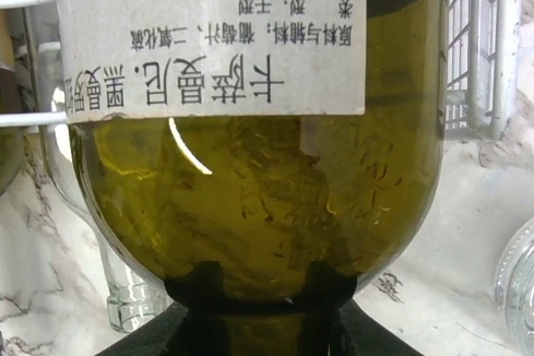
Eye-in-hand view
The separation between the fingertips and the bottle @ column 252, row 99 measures 79 mm.
